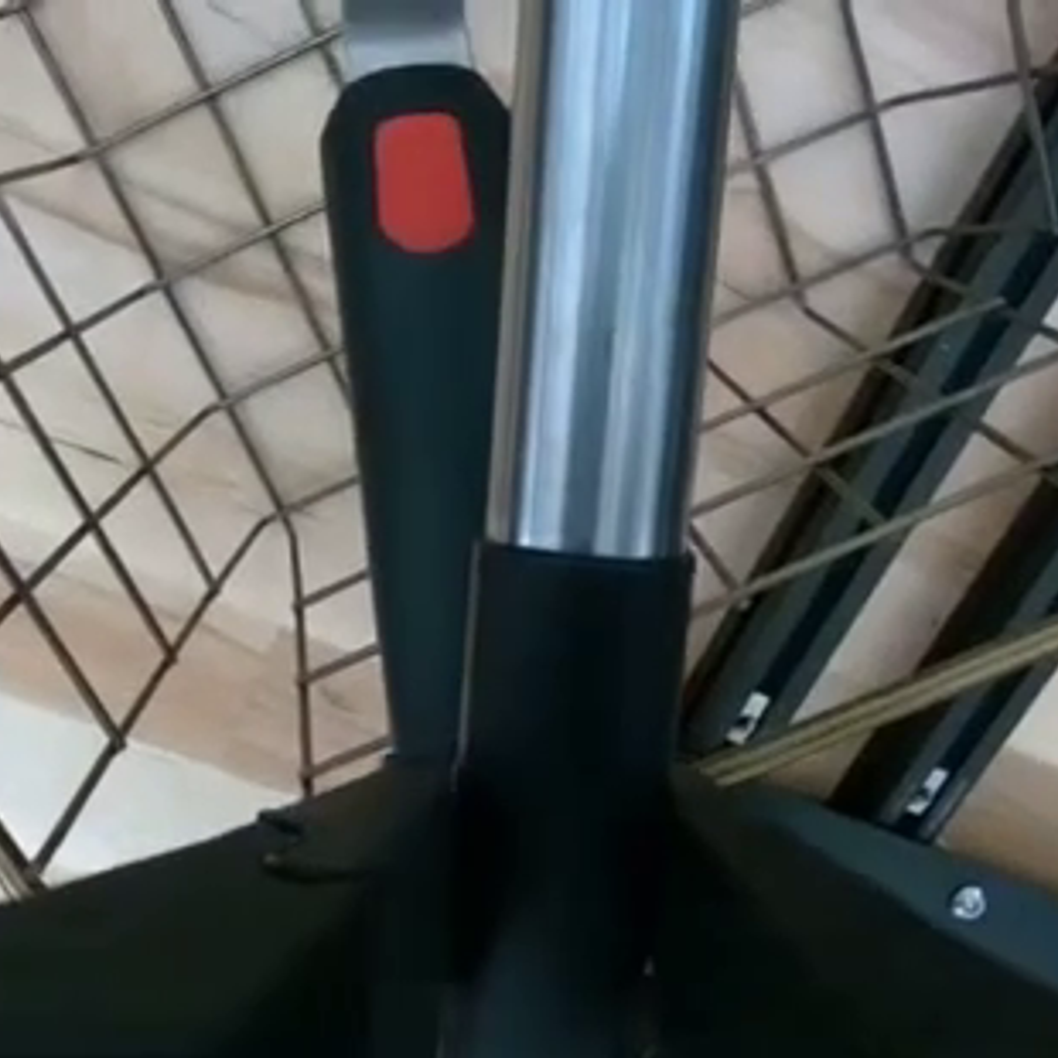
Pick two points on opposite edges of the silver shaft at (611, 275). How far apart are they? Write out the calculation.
Real size ≈ 1.5 cm
Endpoints: (511, 268), (709, 282)
Size in pixels = √((709 − 511)² + (282 − 268)²) = 198 px
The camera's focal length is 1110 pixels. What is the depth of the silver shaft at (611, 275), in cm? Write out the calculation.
Depth = focal length × real size ÷ size in pixels = 1110 × 1.5 ÷ 198 = 8.4 cm
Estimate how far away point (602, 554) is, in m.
0.09
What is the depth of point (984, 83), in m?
0.24
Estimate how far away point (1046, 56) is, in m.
0.24
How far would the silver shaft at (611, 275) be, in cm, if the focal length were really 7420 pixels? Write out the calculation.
Depth = focal length × real size ÷ size in pixels = 7420 × 1.5 ÷ 198 = 56.2 cm
